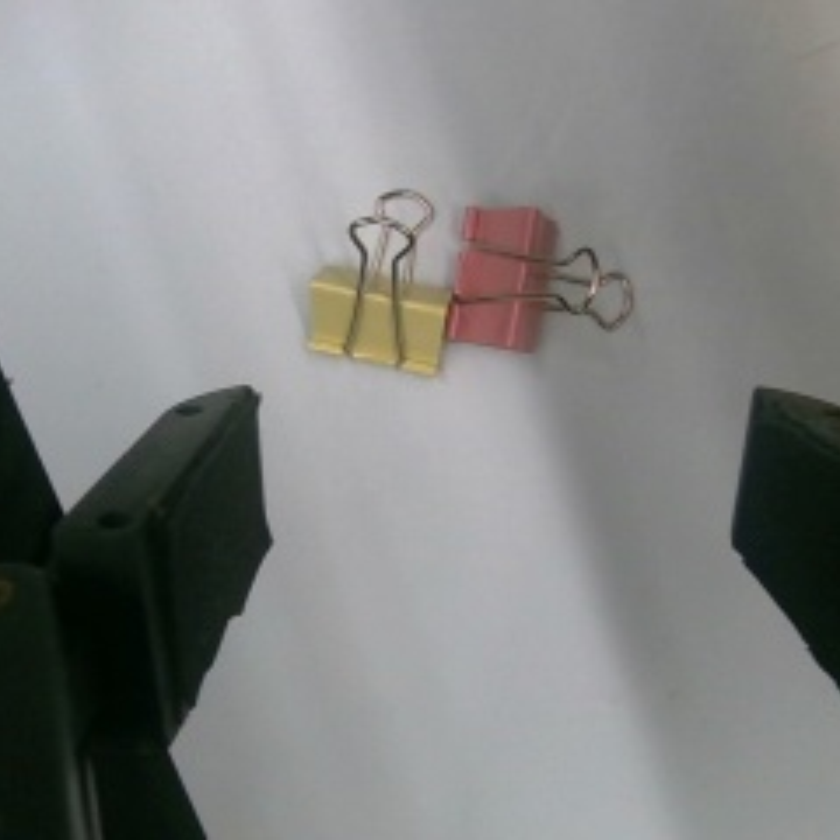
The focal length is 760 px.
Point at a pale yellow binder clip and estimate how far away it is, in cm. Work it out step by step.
Location: (376, 313)
Edges: (369, 358), (396, 192)
Span in the image = sqrt((396 - 369)**2 + (358 - 192)**2) = 168 px
Real span ~ 5.4 cm
Distance = focal length * real span / span in the image = 760 * 5.4 / 168 = 24.4 cm
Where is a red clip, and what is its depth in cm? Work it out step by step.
Location: (509, 236)
Edges: (493, 343), (513, 208)
Span in the image = sqrt((513 - 493)**2 + (343 - 208)**2) = 136 px
Real span ~ 4.0 cm
Distance = focal length * real span / span in the image = 760 * 4.0 / 136 = 22.4 cm
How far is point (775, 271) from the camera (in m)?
0.240
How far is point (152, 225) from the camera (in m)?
0.246
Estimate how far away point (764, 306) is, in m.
0.241
